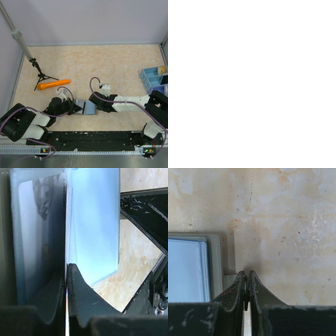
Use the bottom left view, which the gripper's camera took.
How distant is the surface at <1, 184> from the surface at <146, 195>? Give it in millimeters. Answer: around 152 millimeters
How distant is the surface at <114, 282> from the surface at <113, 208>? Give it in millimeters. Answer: around 115 millimeters
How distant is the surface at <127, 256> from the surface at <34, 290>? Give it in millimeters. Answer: around 213 millimeters
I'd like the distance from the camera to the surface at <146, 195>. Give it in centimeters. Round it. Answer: around 22 centimeters
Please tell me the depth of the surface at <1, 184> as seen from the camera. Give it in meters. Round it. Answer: around 0.10 meters
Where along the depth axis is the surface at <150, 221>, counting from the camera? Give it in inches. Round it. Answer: around 9 inches
